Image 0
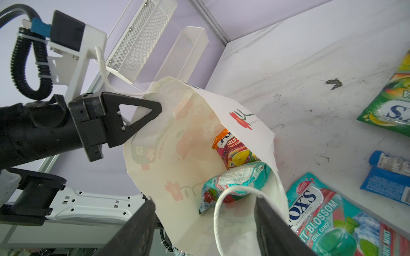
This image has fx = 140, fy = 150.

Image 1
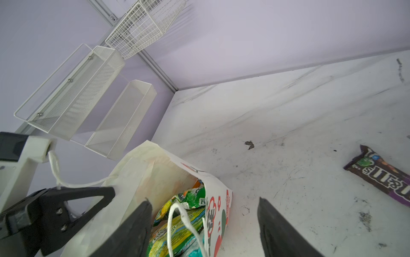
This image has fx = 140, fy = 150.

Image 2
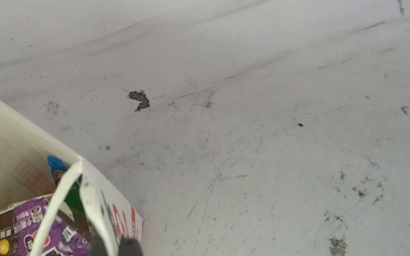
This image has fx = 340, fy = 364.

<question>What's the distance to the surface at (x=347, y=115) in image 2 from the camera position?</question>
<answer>Close to 45.9 centimetres.</answer>
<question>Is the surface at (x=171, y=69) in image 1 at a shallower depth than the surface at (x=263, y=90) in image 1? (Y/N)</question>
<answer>N</answer>
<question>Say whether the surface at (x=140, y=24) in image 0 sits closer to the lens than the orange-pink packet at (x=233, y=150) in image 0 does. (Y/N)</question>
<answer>N</answer>
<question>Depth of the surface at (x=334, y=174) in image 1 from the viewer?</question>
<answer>30.3 centimetres from the camera.</answer>
